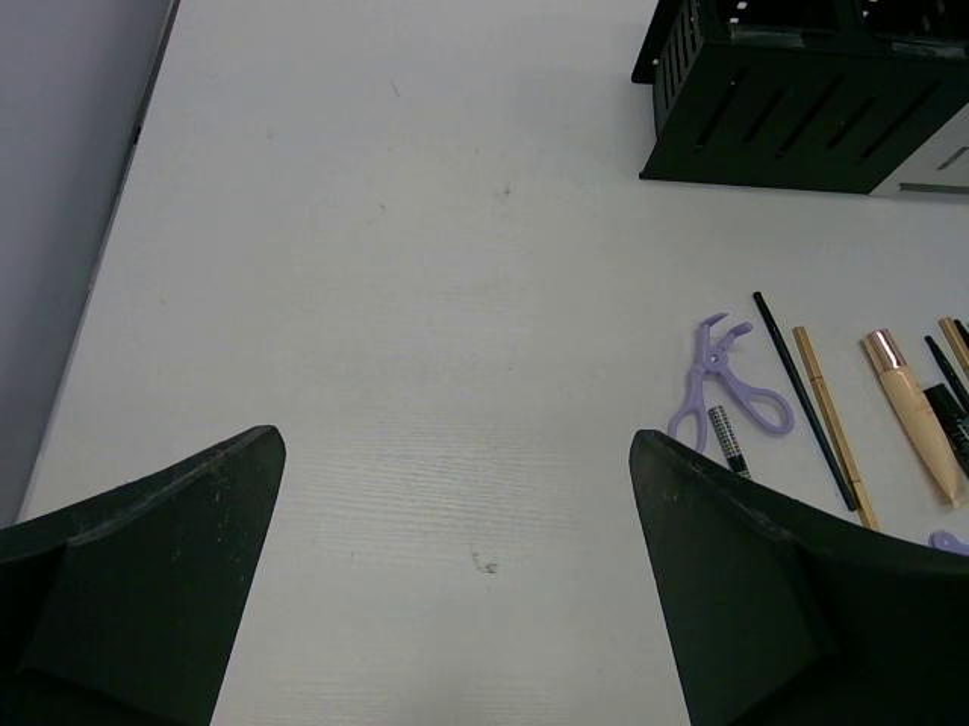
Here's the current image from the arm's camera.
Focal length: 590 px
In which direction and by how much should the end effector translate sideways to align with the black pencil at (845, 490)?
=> Roughly 0.247 meters to the right.
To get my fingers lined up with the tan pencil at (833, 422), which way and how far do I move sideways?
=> Roughly 0.247 meters to the right.
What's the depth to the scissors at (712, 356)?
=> I'd say 0.414 meters.
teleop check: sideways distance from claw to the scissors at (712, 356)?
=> It comes to 0.169 meters to the right.
